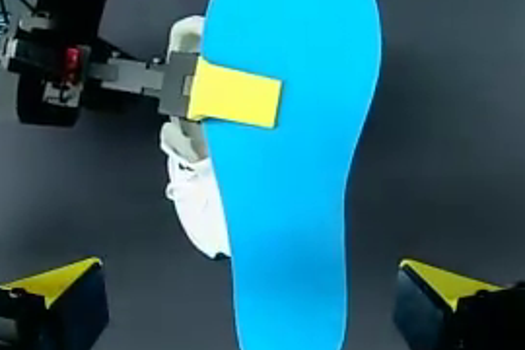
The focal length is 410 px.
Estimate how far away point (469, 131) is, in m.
0.511
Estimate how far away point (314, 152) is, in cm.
18.8
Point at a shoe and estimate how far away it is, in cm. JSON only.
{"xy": [189, 195], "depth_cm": 45.0}
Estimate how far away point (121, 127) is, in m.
0.542
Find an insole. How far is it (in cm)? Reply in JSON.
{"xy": [292, 146], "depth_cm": 18.8}
